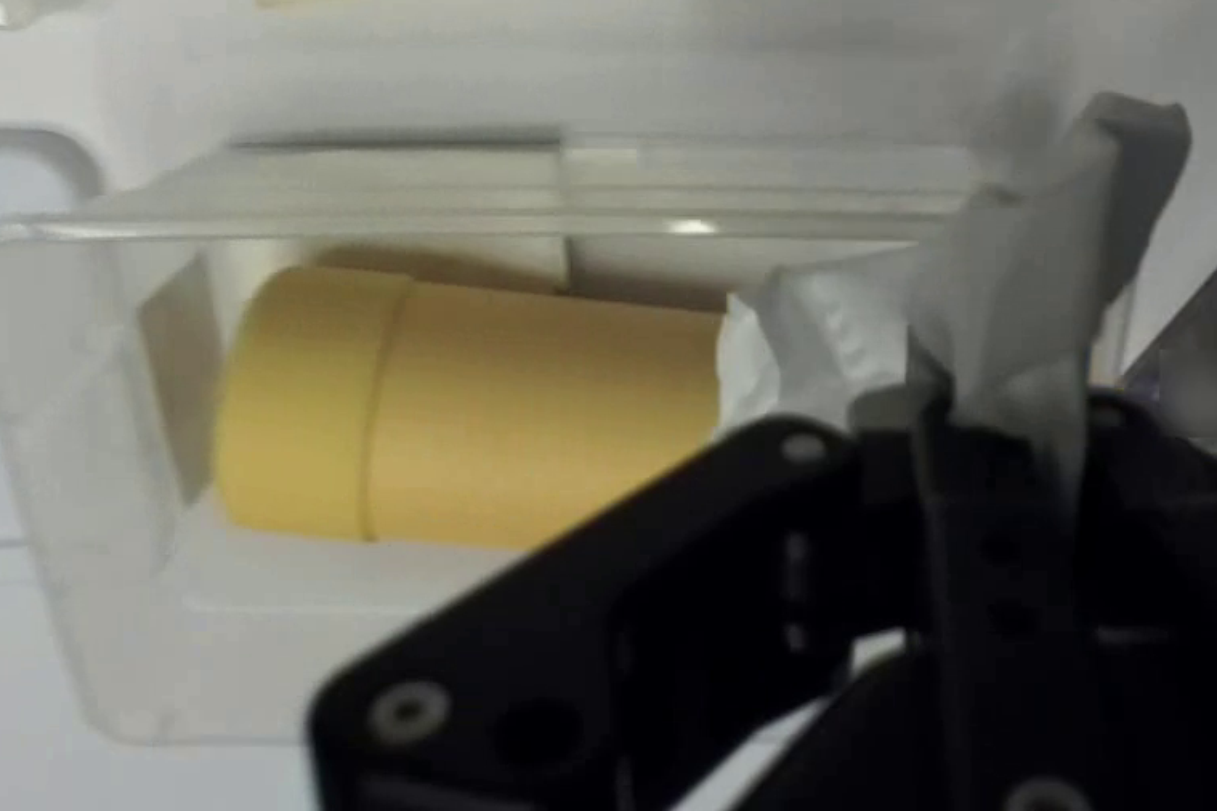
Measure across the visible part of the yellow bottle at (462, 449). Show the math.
Actual span: about 8.8 cm
Opposite edges: (452, 546), (480, 288)
Apparent span = sqrt((480 - 452)^2 + (546 - 288)^2) = 260 px
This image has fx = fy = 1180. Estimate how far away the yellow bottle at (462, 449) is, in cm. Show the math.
Depth = focal length * actual span / apparent span = 1180 * 8.8 / 260 = 39.9 cm
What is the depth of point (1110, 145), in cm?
13.4
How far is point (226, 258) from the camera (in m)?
0.444
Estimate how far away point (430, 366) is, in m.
0.385
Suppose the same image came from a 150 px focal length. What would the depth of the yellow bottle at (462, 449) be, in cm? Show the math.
Depth = focal length * actual span / apparent span = 150 * 8.8 / 260 = 5.1 cm
